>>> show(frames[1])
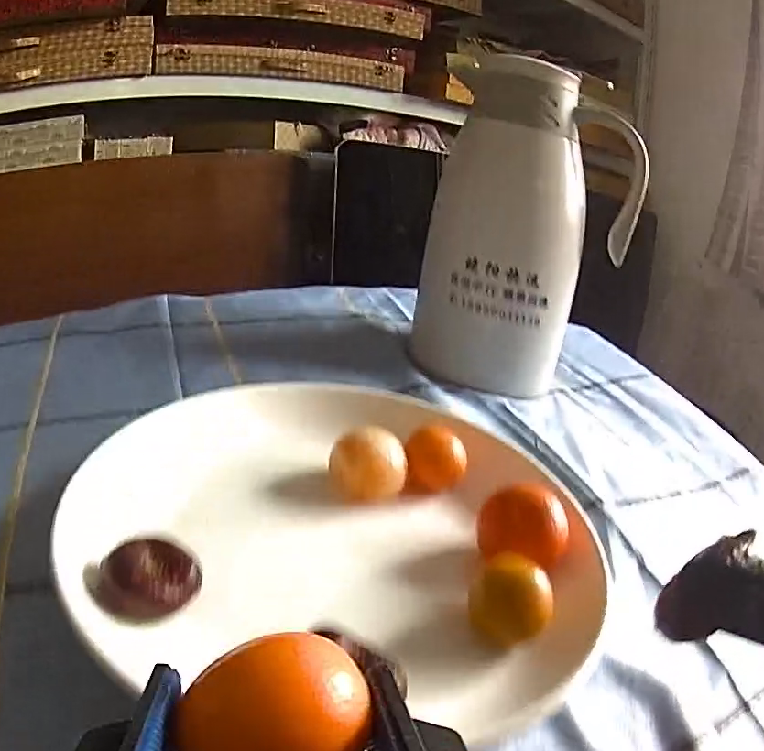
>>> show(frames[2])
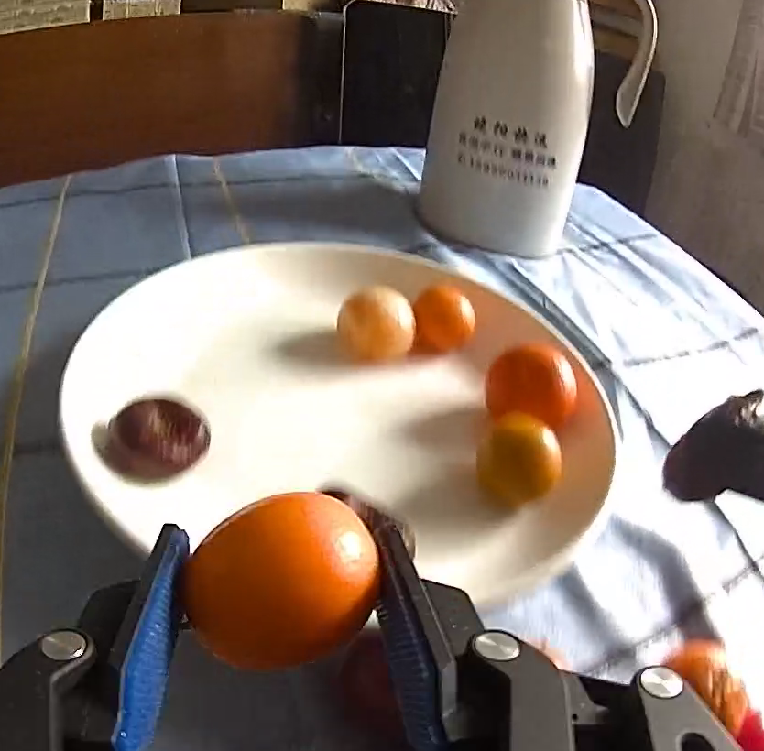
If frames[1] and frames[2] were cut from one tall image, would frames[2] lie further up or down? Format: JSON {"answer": "down"}
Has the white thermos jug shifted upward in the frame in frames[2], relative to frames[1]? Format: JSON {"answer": "yes"}
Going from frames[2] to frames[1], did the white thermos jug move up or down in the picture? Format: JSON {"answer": "down"}
